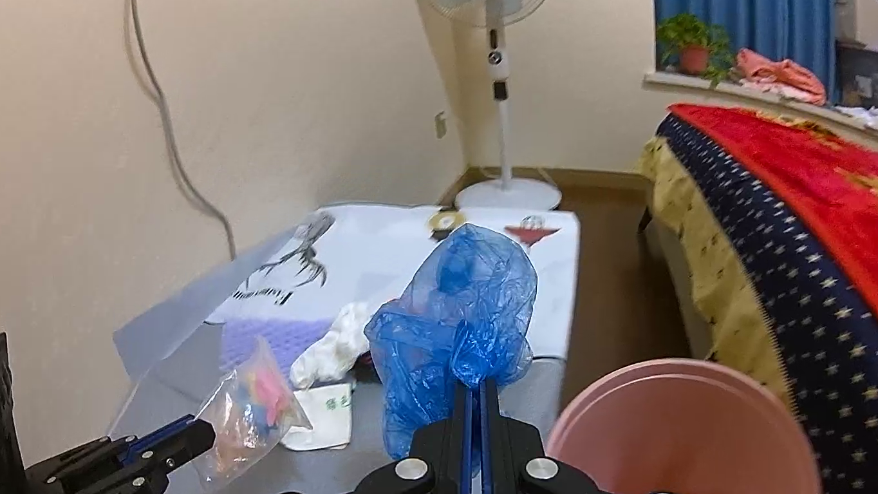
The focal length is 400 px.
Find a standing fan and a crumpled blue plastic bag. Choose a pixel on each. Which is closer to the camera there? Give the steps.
Standing fan: pixel (494, 3), depth ≈ 100.4 cm
Crumpled blue plastic bag: pixel (456, 317), depth ≈ 13.6 cm
Compare the depths: 13.6 < 100.4
Closer: crumpled blue plastic bag
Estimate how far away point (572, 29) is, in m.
1.19
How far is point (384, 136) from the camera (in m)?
0.95
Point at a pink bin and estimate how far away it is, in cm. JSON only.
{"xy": [686, 453], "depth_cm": 36.4}
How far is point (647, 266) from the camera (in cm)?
113.6
